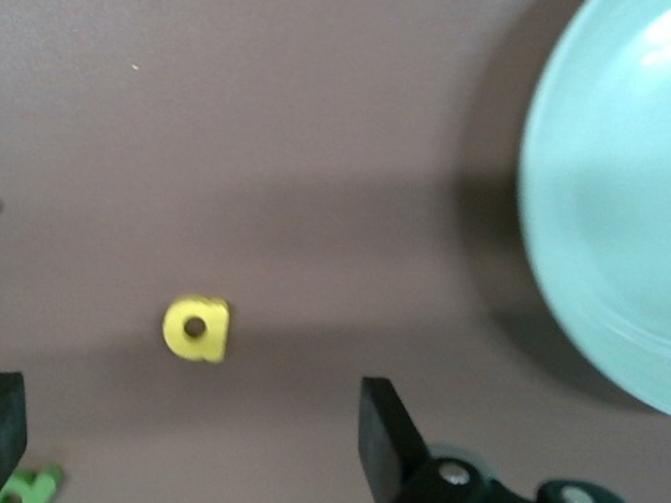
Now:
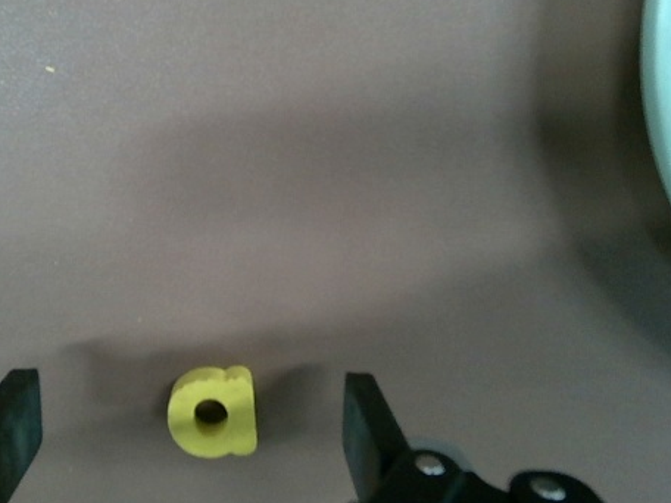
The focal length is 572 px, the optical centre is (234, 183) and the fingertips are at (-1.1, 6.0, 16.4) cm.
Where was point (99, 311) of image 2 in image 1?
[130, 240]
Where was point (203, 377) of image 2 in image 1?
[194, 300]
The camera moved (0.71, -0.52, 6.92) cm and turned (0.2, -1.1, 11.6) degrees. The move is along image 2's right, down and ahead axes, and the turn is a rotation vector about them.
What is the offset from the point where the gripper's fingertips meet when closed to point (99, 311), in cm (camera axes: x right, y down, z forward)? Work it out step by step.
Match in image 1: (130, 240)
Lens distortion: small
Without the rotation = (130, 240) rotated by (-0.2, 1.1, -11.6) degrees = (155, 260)
Shift in x = 155 - 99 = 56 px
Pixels from centre = 155 - 234 = -79 px
Depth = (focal length · move right - pixels from centre · move ahead) / shift = (572 · 0.71 - (-79) · 6.92) / 56 = (406.12 - (-546.68)) / 56 = 952.8 / 56 = 17.0 cm
Right of the camera = (x - centre x) · depth / focal length = (99 - 234) · 17.0 / 572 = -4.0 cm
Down from the camera = (y - centre y) · depth / focal length = (311 - 183) · 17.0 / 572 = 3.8 cm
Offset = (right, down, depth) - fingertips = (-4.0, 3.8, 17.0) - (-1.1, 6.0, 16.4) = (-2.9, -2.2, 0.6) cm
Is that point where the fingertips would close? no
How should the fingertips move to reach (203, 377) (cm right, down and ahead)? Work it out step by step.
Match in image 1: (194, 300)
Lens distortion: small
Without the rotation = (194, 300) rotated by (-0.2, 1.1, -11.6) degrees = (229, 307)
Shift in y = 307 - 377 = -70 px
Pixels from centre = 307 - 183 = 124 px
Depth = (focal length · move down - pixels from centre · move ahead) / shift = (572 · (-0.52) - 124 · 6.92) / (-70) = (-297.44 - 858.08) / (-70) = -1155.52 / (-70) = 16.5 cm
Right of the camera = (x - centre x) · depth / focal length = (203 - 234) · 16.5 / 572 = -0.9 cm
Down from the camera = (y - centre y) · depth / focal length = (377 - 183) · 16.5 / 572 = 5.6 cm
Offset = (right, down, depth) - fingertips = (-0.9, 5.6, 16.5) - (-1.1, 6.0, 16.4) = (0.2, -0.4, 0.1) cm
Is that point where the fingertips would close? yes
